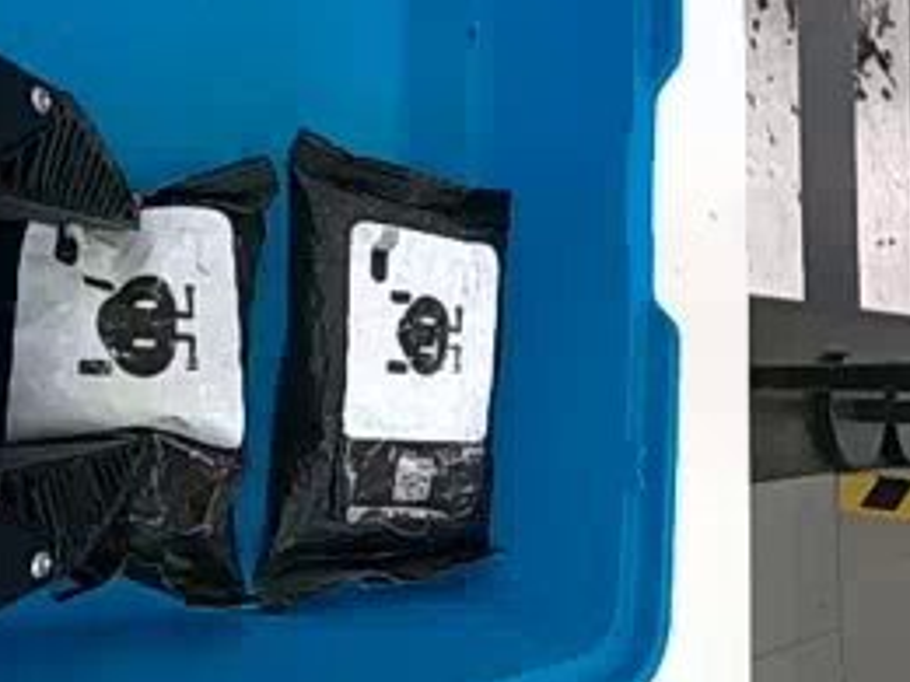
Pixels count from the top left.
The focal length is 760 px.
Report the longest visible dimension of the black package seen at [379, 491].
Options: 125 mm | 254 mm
125 mm
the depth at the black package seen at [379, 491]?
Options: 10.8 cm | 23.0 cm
23.0 cm
